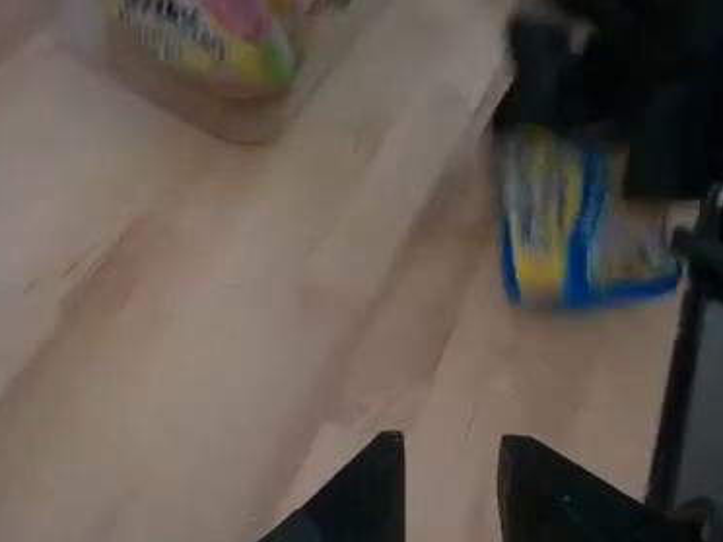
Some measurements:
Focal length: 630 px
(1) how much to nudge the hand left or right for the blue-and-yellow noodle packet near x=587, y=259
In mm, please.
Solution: 105 mm right, more or less.
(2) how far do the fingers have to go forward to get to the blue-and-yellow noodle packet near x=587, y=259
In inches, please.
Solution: That'd be 11.5 in.
